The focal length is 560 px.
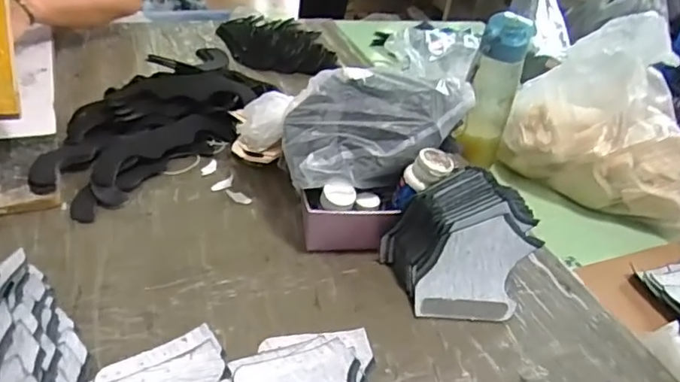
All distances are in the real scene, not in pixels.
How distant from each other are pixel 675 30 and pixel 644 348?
1390mm

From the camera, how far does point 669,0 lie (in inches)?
64.81

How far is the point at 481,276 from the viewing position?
582 mm

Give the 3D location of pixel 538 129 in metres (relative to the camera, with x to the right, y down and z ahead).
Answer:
(0.287, -0.089, 0.817)

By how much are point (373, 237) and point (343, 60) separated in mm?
527

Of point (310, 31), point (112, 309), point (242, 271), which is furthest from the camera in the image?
point (310, 31)

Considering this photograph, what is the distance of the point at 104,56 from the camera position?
960 millimetres

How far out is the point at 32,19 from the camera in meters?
0.860

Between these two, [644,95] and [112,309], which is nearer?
[112,309]

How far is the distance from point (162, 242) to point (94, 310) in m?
0.108

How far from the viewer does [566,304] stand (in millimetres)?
596

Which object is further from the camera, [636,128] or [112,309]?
[636,128]

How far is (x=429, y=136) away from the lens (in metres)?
0.617

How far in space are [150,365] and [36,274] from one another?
15.4cm

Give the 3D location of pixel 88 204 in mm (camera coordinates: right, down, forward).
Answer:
(-295, 15, 662)

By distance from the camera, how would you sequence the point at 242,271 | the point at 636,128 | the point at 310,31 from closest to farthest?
the point at 242,271 → the point at 636,128 → the point at 310,31

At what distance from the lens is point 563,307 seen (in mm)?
594

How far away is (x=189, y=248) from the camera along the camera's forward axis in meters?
0.617

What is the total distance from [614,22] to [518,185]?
10.62 inches

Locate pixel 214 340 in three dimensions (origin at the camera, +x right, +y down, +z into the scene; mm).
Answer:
(-114, 135, 510)

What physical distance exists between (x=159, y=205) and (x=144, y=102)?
0.599ft

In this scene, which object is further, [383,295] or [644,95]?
[644,95]

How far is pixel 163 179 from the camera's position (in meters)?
0.719
